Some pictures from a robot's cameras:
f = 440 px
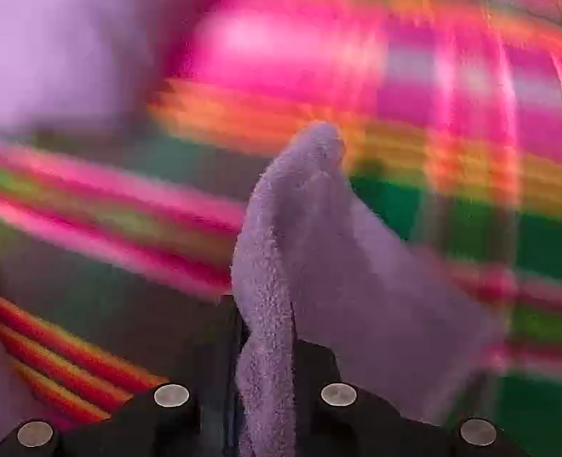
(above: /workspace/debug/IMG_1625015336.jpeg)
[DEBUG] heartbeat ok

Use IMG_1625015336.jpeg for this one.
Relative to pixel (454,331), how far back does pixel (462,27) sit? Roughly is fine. 102 mm
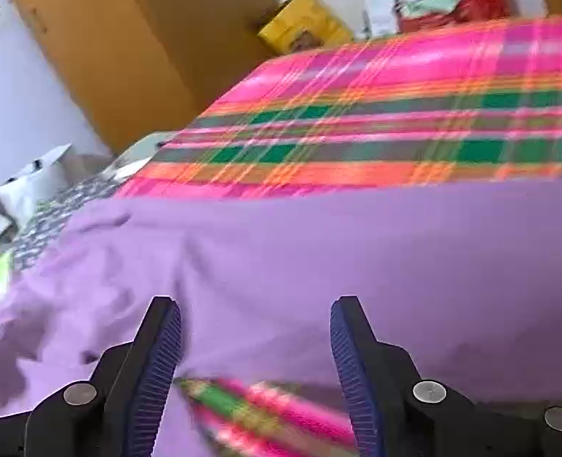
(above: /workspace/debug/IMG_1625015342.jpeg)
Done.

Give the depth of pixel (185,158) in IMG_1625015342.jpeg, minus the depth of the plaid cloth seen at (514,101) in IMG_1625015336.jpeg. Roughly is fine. 323 mm
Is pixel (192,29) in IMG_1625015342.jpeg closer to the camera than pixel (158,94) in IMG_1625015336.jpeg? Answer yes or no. no
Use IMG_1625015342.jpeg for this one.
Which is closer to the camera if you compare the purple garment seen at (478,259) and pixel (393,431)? pixel (393,431)
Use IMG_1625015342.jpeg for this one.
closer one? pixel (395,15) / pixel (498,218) pixel (498,218)
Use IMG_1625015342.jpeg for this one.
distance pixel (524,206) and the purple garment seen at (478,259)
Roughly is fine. 45 mm
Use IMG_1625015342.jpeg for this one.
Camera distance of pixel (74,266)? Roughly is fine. 445 mm
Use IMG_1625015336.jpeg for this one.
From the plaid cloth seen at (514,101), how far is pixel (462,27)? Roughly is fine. 76 mm
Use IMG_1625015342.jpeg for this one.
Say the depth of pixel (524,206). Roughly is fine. 236 mm
